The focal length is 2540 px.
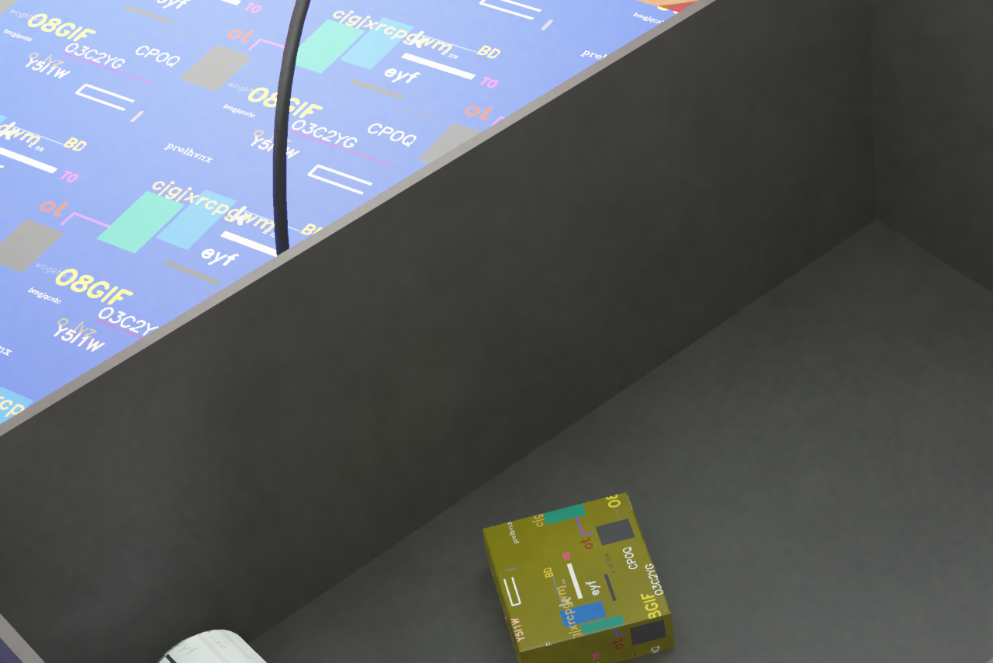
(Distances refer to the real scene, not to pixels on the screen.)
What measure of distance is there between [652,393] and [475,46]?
0.349 metres

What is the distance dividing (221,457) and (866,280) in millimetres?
416

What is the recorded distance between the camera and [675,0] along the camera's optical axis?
2.270 meters

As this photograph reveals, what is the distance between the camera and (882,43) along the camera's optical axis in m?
1.381

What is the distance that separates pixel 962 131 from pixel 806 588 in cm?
26.7

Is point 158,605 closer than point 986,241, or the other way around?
point 158,605

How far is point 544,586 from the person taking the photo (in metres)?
1.269

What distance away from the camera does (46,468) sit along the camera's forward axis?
1149 millimetres

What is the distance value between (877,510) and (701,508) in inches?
3.58

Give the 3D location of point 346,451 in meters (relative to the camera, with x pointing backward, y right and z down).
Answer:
(-1.277, -0.075, 0.060)

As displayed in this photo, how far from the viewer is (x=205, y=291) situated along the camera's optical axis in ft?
4.948

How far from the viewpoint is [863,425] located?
136.0 cm

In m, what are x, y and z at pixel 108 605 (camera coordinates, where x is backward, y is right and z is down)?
(-1.221, -0.186, 0.131)

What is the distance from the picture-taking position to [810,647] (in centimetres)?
125.6

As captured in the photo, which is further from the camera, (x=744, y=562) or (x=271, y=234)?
(x=271, y=234)

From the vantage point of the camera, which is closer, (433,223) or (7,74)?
(433,223)

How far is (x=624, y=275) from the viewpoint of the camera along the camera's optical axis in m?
1.350
